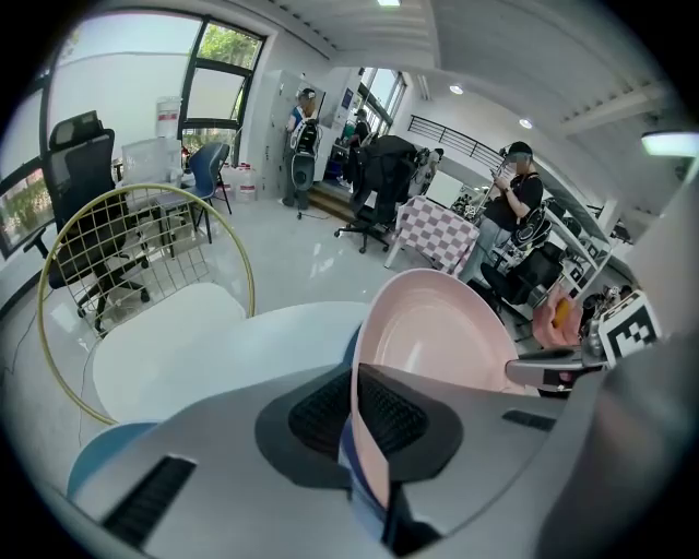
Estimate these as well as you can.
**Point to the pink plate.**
x=437, y=339

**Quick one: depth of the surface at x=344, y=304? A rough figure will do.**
0.2 m

